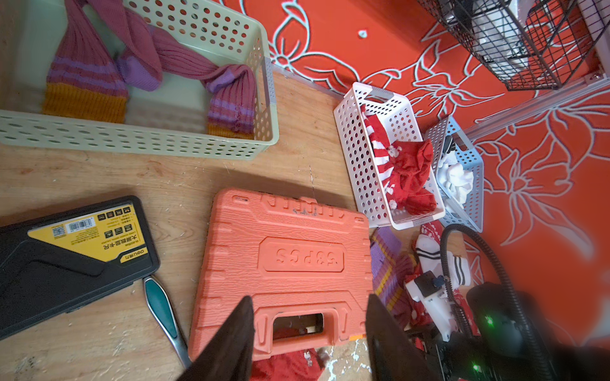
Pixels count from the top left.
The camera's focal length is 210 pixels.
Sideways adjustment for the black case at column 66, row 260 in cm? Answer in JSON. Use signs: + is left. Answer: {"left_cm": 23.6}
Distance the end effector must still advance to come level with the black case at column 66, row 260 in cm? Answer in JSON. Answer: {"estimate_cm": 9.2}
